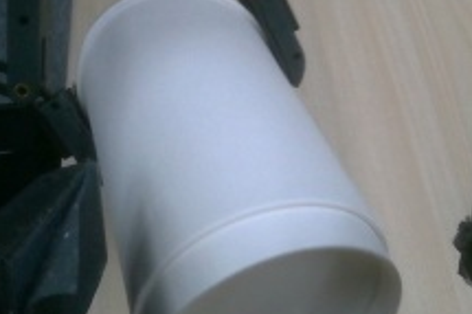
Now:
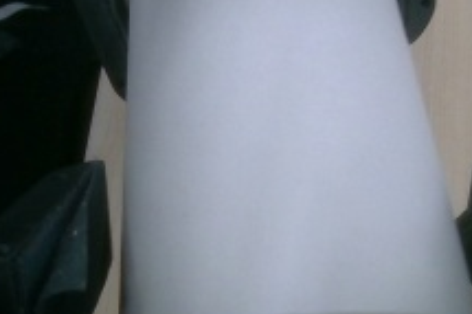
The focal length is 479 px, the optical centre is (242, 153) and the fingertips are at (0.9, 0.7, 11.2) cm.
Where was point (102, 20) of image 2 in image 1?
[67, 123]
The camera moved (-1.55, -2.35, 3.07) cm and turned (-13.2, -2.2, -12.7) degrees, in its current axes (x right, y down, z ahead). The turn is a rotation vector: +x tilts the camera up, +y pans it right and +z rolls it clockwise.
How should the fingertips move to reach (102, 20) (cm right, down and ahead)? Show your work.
In image 1: (67, 123)
Lens distortion: small
Corrected for the turn = (67, 123) rotated by (13.2, 2.2, 12.7) degrees = (103, -27)
Shift in y = -27 - 20 = -47 px
Pixels from centre = -27 - 153 = -180 px
Depth = (focal length * move down - pixels from centre * move ahead) / shift = (479 * (-2.35) - (-180) * 3.07) / (-47) = (-1125.65 - (-552.6)) / (-47) = -573.05 / (-47) = 12.2 cm
Right of the camera = (x - centre x) * depth / focal length = (102 - 242) * 12.2 / 479 = -3.6 cm
Down from the camera = (y - centre y) * depth / focal length = (20 - 153) * 12.2 / 479 = -3.4 cm
Offset = (right, down, depth) - fingertips = (-3.6, -3.4, 12.2) - (0.9, 0.7, 11.2) = (-4.5, -4.1, 1.0) cm
Is that point where the fingertips would close? no
